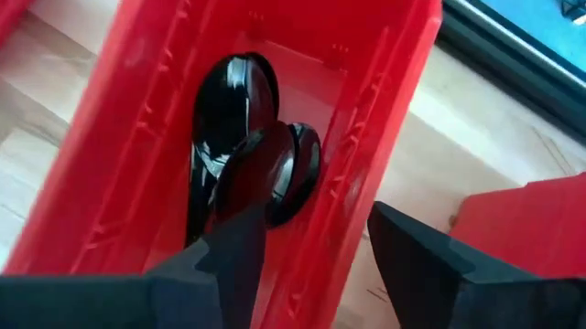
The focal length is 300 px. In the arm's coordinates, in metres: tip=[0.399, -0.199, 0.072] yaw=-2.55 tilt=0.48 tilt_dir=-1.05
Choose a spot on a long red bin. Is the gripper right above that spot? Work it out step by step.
Long red bin: at (344, 48)
Going straight down, the gripper lands at: (307, 208)
Error right in the image ≈ 0.022 m
Error up in the image ≈ 0.094 m
Image right, in the arm's axes = (cos(yaw), sin(yaw)) = (cos(-2.55), sin(-2.55)) = (-0.830, -0.558)
Image up, in the arm's axes = (-sin(yaw), cos(yaw)) = (0.558, -0.830)
Move = error right × image right + error up × image up = 0.022 × (-0.830, -0.558) + 0.094 × (0.558, -0.830) = (0.034, -0.090) m
New position = tip + move = (0.399, -0.199) + (0.034, -0.090) = (0.433, -0.289) m
Length of the move = √(0.034² + (-0.090)²) = 0.096 m
Lined up (within 0.02 m)? 0.096 ≥ 0.02, so no
